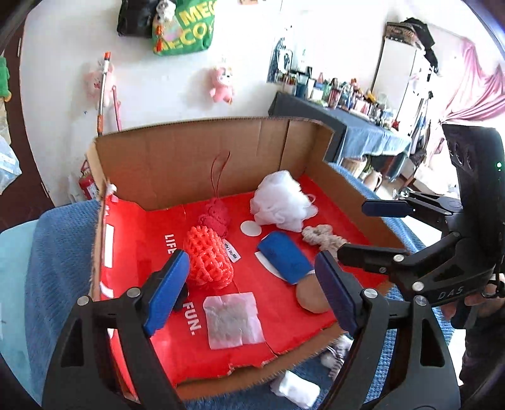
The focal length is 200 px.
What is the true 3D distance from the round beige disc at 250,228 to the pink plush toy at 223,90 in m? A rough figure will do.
1.04

